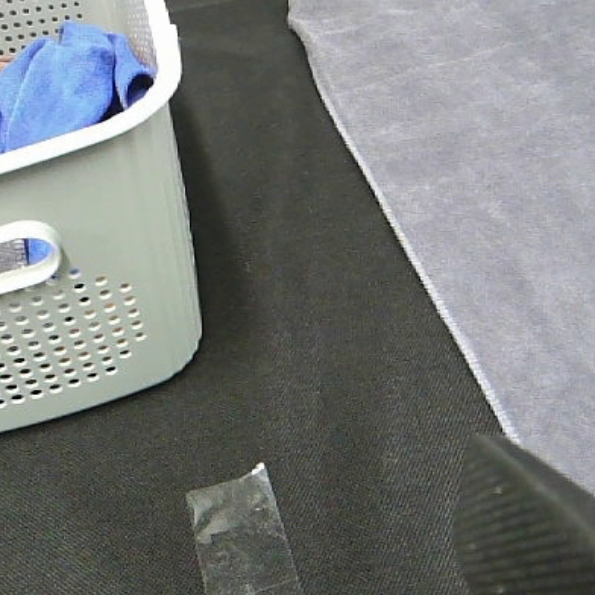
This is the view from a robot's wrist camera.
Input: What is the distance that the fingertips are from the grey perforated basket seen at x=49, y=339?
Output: ~26.2cm
